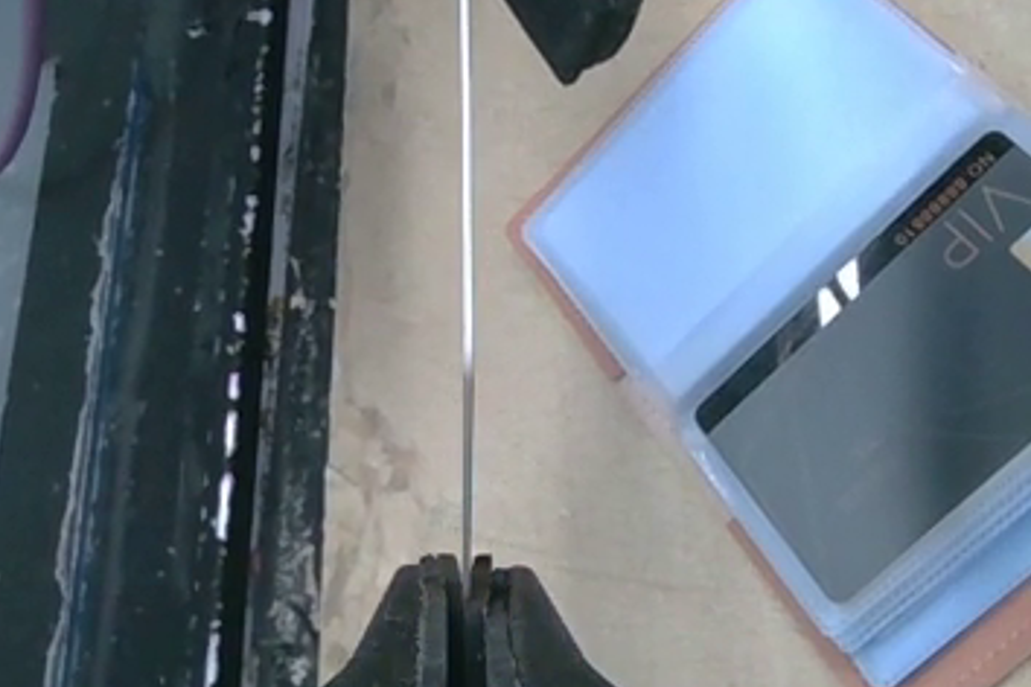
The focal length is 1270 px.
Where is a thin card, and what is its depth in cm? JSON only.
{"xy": [1003, 298], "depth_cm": 23.9}
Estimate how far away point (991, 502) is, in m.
0.229
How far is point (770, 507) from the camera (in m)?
0.254
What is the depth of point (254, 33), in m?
0.428
